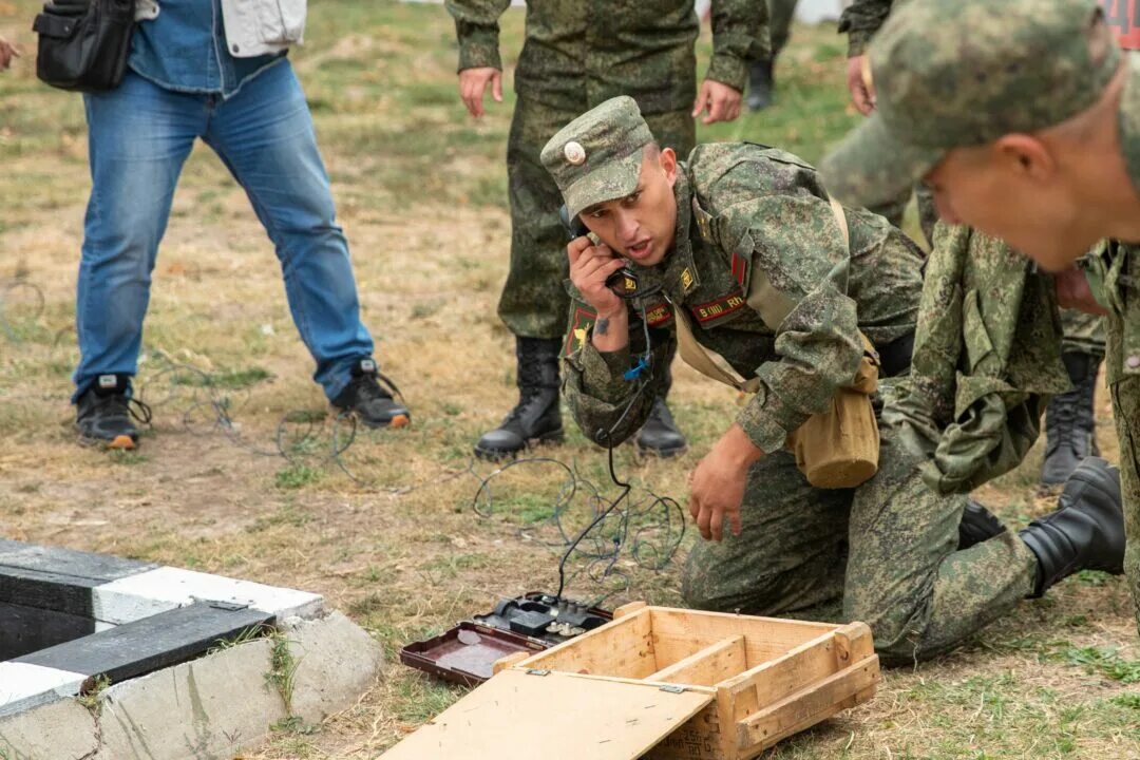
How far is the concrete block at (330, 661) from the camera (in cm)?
655.5
